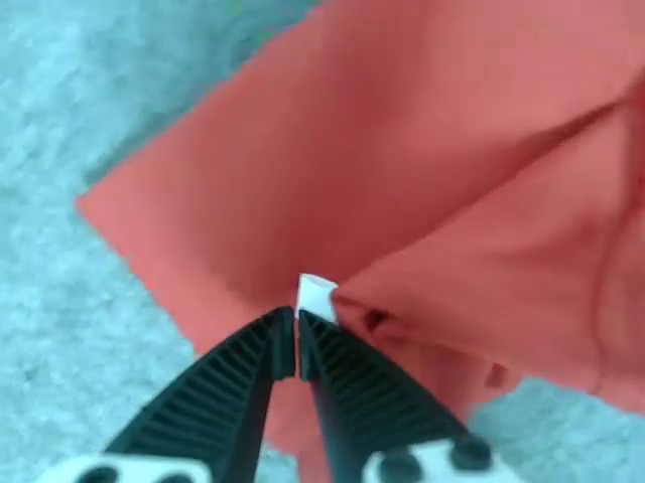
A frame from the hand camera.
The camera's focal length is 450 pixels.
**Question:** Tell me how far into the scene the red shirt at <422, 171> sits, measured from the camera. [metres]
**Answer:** 0.135m

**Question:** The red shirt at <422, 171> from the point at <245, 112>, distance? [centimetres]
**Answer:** 5.6cm

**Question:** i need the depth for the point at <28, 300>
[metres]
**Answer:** 0.161m

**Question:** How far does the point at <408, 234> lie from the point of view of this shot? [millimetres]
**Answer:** 140mm

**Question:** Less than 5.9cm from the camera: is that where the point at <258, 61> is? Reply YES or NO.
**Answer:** NO

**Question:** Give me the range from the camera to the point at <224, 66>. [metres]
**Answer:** 0.139m

